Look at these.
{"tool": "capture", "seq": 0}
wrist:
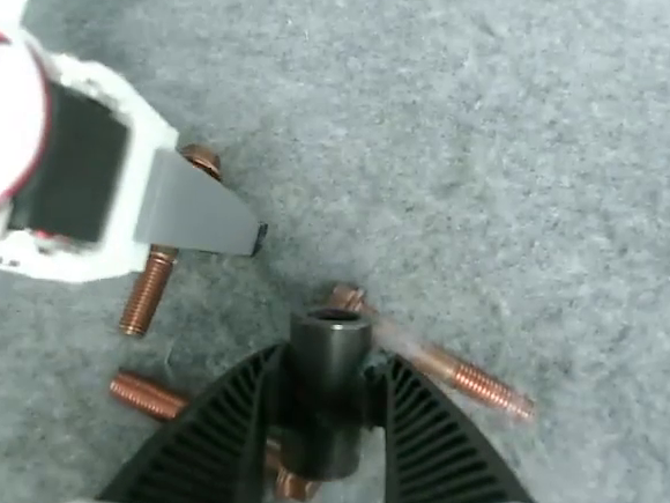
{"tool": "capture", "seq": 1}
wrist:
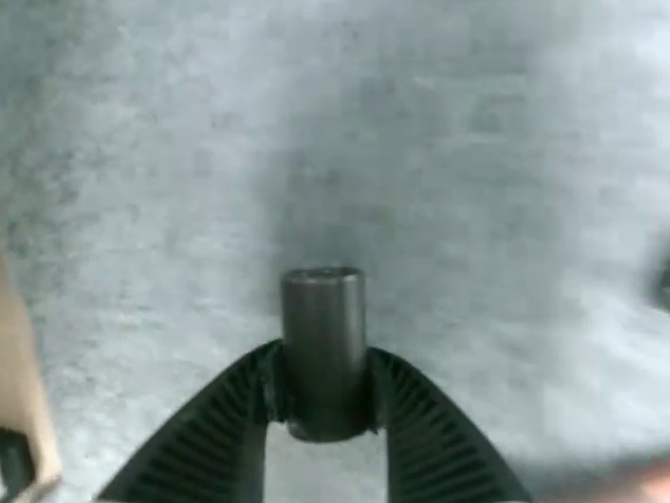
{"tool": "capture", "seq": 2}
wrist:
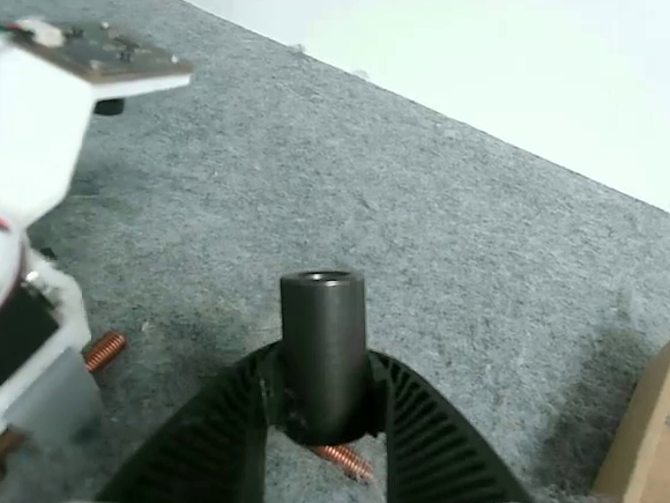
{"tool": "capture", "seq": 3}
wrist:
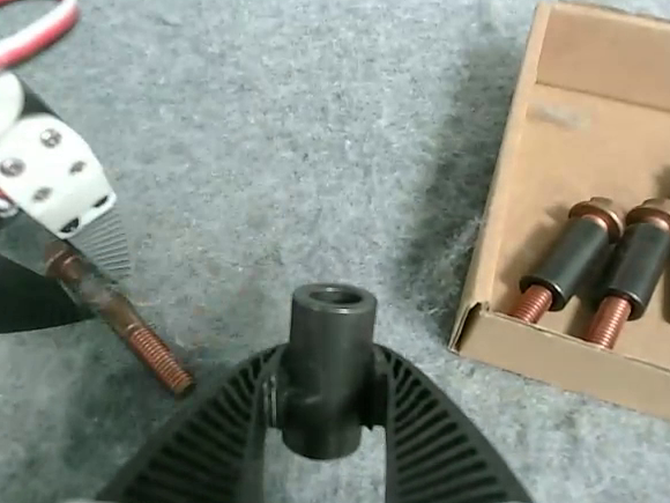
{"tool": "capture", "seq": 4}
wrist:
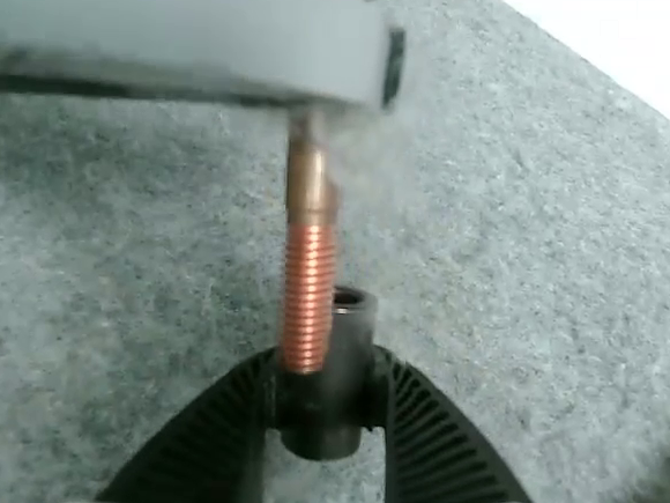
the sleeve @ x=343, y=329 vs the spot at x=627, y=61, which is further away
It's the spot at x=627, y=61.
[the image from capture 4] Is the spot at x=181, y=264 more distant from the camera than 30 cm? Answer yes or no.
no
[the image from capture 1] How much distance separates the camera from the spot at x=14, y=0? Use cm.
Roughly 13 cm from the viewpoint.
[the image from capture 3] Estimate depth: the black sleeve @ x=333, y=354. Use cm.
It's roughly 11 cm from the lens.
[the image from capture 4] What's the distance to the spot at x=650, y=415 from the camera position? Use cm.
Looks like 22 cm.
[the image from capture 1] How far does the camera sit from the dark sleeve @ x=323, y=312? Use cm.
Maybe 12 cm.
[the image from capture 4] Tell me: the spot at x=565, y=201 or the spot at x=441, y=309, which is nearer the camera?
Pretty sure it's the spot at x=441, y=309.
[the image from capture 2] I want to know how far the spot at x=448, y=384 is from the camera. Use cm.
Approximately 24 cm.
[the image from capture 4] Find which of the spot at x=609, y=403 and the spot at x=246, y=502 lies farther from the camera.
That's the spot at x=609, y=403.
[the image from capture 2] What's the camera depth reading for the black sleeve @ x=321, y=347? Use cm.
Depth: 12 cm.
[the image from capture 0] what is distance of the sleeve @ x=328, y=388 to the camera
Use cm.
Its depth is about 12 cm.
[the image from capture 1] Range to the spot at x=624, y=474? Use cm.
It's 15 cm away.
